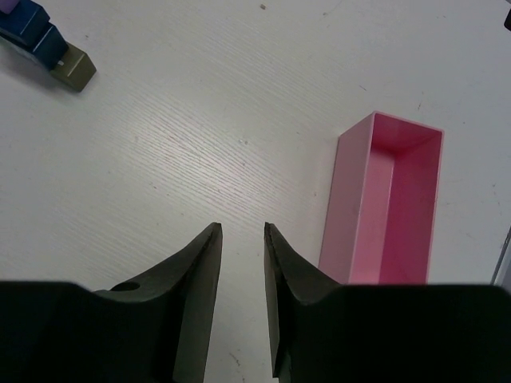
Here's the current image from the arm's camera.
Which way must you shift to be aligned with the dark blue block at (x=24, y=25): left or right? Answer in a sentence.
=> To grasp the dark blue block at (x=24, y=25), the jaws have to slide left.
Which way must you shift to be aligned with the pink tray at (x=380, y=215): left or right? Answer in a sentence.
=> To grasp the pink tray at (x=380, y=215), the jaws have to slide right.
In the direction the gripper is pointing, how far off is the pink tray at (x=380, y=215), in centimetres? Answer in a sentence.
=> Only counting the approach direction, the pink tray at (x=380, y=215) is forward of the fingertip plane by 11.8 cm.
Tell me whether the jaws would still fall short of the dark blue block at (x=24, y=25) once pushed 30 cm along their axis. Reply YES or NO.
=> NO
